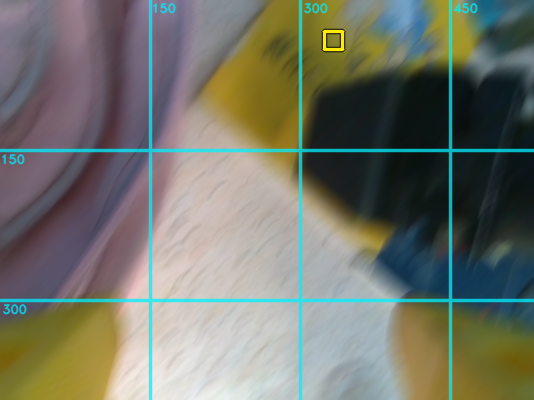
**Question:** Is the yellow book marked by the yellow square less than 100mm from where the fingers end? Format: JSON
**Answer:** {"result": false}

